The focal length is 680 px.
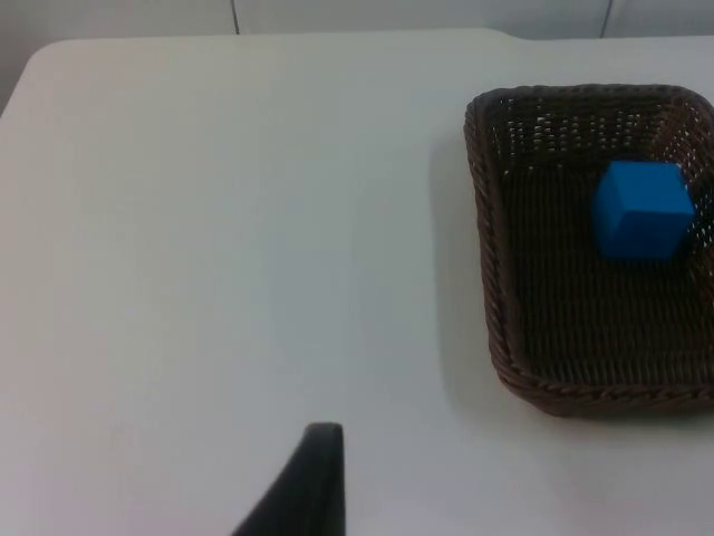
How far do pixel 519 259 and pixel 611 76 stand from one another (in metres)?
0.286

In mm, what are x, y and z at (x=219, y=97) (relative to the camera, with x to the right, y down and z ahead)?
(-140, -180, 677)

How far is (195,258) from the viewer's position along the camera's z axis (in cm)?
53.7

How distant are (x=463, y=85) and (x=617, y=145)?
0.574 feet

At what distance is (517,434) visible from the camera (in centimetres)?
43.5

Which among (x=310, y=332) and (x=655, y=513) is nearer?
(x=655, y=513)

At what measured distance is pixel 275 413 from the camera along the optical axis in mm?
447

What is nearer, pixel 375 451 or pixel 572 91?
pixel 375 451

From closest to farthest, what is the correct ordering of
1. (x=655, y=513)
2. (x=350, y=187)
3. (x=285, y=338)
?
(x=655, y=513) → (x=285, y=338) → (x=350, y=187)

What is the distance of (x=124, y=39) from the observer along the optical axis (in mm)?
750

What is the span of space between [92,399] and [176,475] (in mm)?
85

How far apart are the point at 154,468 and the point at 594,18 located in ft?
2.113

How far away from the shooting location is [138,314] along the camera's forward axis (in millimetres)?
503

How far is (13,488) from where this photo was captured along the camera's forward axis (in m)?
0.418

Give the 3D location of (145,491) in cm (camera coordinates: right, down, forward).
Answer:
(-13.0, 12.7, 41.5)

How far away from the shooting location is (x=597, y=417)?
442 millimetres

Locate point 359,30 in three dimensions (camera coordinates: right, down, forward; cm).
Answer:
(-0.2, -27.2, 75.2)

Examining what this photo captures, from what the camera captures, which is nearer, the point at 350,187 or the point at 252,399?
the point at 252,399

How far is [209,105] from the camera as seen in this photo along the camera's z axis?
669 mm

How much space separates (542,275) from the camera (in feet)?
1.660

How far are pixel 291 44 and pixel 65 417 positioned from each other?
46.3 cm

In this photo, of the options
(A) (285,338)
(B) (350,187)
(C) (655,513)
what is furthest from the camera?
(B) (350,187)

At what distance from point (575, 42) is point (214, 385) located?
0.530 meters
